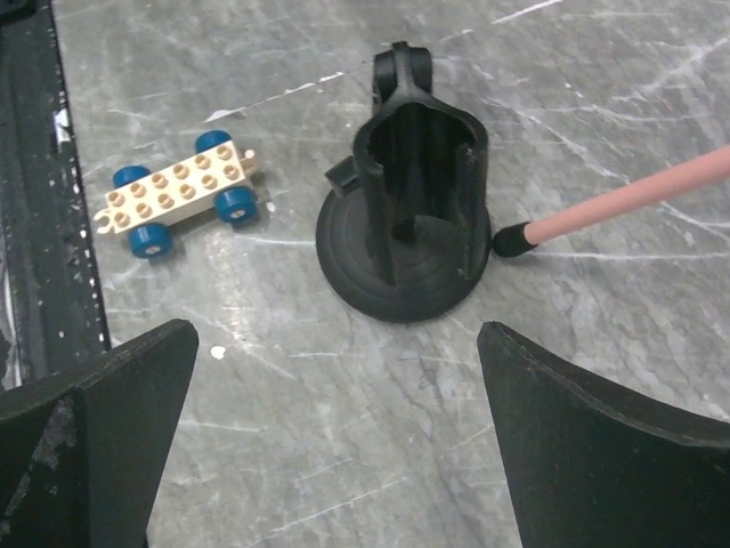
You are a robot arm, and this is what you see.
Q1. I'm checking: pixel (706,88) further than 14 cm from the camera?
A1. Yes

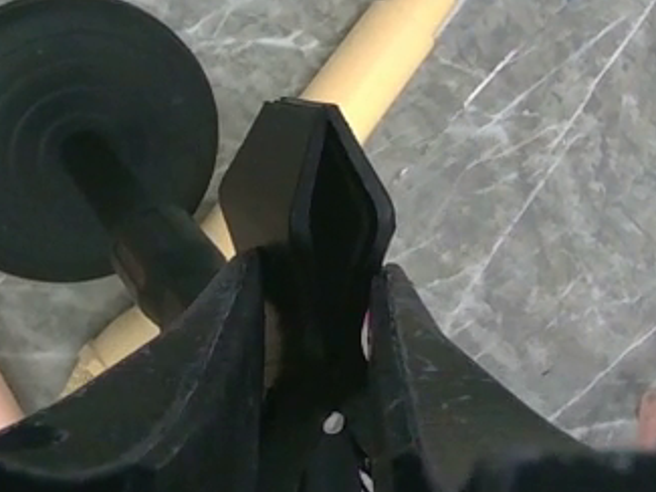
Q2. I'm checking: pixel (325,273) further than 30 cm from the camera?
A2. No

